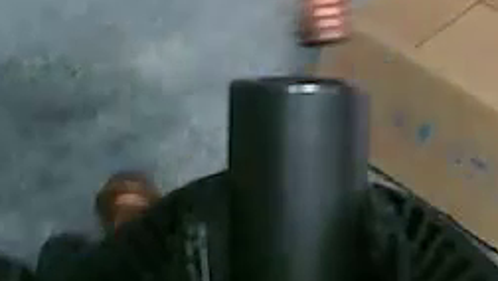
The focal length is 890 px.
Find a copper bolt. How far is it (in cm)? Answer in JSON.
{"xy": [129, 190], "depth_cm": 27.1}
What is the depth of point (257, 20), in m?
0.39
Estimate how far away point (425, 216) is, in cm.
12.0
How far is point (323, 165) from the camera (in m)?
0.12
